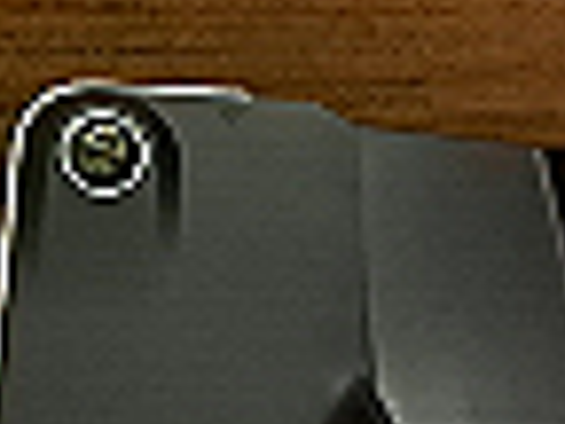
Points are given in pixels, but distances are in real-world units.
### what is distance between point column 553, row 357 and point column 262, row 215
about 0.235 m

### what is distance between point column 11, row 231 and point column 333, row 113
about 0.232 m

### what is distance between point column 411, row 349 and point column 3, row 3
about 0.393 m

